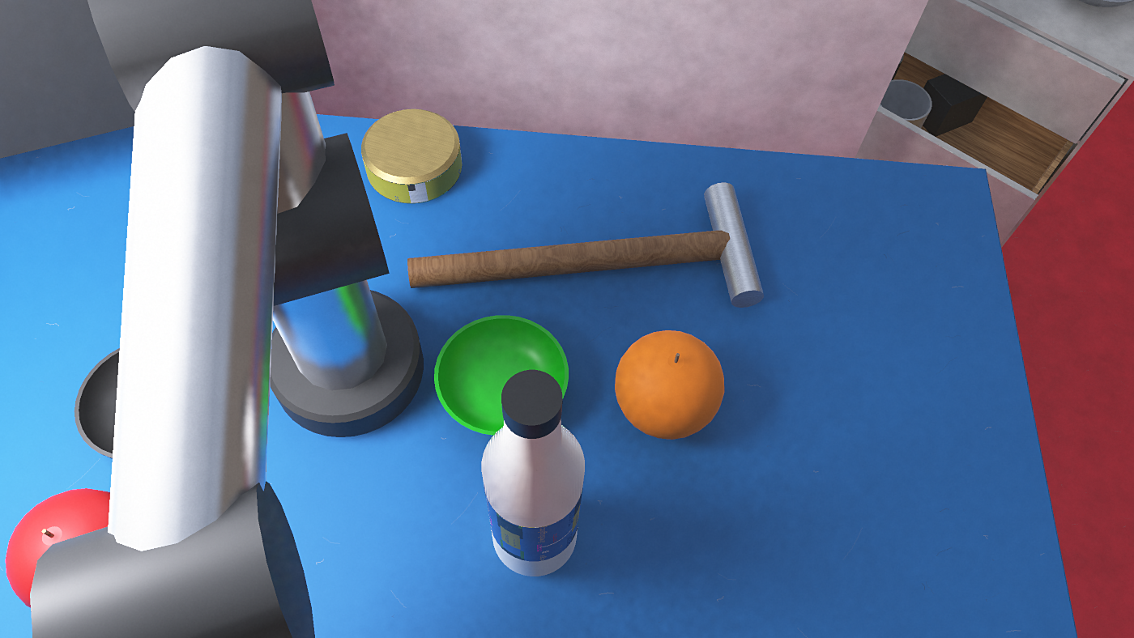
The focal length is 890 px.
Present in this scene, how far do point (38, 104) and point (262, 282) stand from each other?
1.254 ft

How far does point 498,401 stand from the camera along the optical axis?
0.679m

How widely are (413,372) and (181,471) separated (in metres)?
0.279

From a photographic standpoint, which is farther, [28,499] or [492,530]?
[28,499]

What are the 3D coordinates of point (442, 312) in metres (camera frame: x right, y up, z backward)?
(-0.101, 0.005, -0.722)

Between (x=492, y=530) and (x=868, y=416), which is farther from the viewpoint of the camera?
(x=868, y=416)

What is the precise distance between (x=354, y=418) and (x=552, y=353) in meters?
0.157

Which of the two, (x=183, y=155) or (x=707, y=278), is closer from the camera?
(x=183, y=155)

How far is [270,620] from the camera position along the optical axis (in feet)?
1.245

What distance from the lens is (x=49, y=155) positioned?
31.20 inches

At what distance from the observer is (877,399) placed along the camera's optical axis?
0.693 metres

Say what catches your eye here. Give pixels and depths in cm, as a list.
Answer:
- bowl [489, 366]: 69.4 cm
- hammer [613, 255]: 72.6 cm

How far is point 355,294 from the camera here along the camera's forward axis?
1.864 ft

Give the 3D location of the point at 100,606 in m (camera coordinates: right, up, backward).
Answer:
(-0.194, -0.119, -0.369)

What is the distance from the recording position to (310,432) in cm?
66.7

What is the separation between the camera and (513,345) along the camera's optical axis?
0.701m

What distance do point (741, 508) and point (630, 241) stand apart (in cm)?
23.1

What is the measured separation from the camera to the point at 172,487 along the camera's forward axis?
0.386 metres
